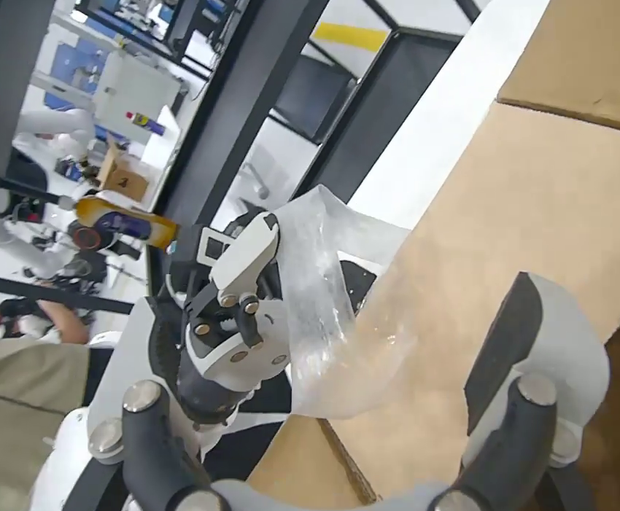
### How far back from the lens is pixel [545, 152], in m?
~0.165m.

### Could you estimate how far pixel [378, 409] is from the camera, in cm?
~21.0cm.

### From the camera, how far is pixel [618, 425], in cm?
~21.0cm.

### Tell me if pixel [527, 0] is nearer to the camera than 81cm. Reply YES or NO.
YES.

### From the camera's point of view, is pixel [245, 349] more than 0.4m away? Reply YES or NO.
NO.

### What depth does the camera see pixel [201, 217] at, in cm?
~61.9cm.

